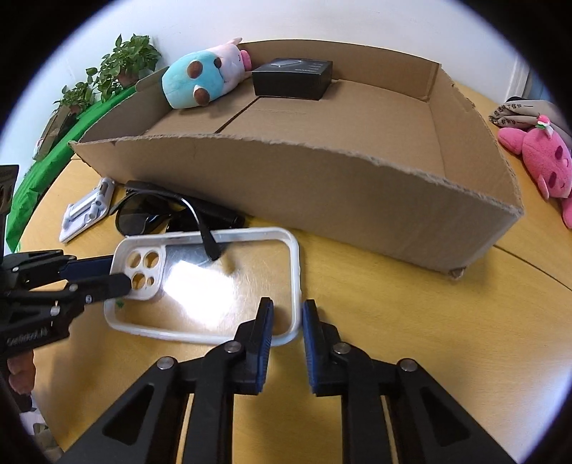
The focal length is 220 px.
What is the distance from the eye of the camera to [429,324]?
115 mm

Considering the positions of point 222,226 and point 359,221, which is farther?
point 222,226

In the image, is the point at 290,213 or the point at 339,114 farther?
the point at 339,114

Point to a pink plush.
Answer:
(543, 164)

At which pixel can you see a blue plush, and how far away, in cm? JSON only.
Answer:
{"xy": [200, 79], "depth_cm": 21.8}

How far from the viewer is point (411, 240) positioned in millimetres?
110

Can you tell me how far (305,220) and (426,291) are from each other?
9.6 centimetres

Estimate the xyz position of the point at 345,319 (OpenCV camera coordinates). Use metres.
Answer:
(0.035, 0.044, 0.125)

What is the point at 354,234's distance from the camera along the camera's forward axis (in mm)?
130

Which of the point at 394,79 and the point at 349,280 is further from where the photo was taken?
the point at 394,79

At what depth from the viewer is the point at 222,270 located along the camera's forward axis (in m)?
0.15

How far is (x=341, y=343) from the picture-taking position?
80 millimetres

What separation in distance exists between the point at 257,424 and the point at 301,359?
49 mm

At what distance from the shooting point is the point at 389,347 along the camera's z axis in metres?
0.11

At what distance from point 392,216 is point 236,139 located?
0.268 feet

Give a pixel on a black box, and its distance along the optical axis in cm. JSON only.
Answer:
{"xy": [291, 77], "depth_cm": 23.3}

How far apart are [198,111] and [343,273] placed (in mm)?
313

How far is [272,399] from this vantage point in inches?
4.09

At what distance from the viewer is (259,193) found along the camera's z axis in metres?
0.13

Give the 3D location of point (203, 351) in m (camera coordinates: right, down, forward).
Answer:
(-0.053, 0.066, 0.120)
